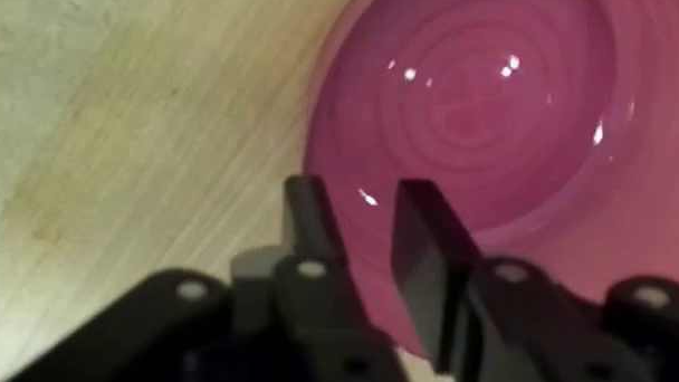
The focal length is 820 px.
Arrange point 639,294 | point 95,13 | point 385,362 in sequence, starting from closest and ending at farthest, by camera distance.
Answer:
point 385,362 < point 639,294 < point 95,13

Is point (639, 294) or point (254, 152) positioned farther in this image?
point (254, 152)

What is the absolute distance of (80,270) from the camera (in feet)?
0.76

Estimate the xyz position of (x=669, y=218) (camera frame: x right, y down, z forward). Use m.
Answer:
(0.086, 0.007, 0.233)

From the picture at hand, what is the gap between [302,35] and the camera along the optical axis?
0.22 m

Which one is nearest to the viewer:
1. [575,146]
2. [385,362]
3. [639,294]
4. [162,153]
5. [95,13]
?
[385,362]

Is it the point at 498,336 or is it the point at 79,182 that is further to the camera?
the point at 79,182

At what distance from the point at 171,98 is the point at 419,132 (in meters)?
0.07

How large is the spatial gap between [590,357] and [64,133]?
152mm

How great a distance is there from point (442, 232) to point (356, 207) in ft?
0.30

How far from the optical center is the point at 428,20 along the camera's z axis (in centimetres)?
22.3

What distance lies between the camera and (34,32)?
198mm

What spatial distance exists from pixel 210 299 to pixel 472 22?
13.7 centimetres

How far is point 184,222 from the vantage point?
9.19 inches

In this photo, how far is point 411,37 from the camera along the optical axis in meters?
0.22

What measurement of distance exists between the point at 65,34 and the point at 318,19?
67 millimetres

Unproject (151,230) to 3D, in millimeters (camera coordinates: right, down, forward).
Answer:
(-54, 12, 231)

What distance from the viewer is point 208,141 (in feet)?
0.74

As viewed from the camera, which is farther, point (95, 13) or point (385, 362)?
point (95, 13)

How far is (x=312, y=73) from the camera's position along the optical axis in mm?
224

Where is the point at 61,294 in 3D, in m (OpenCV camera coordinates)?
(-0.081, 0.030, 0.232)

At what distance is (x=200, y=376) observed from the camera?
0.12m
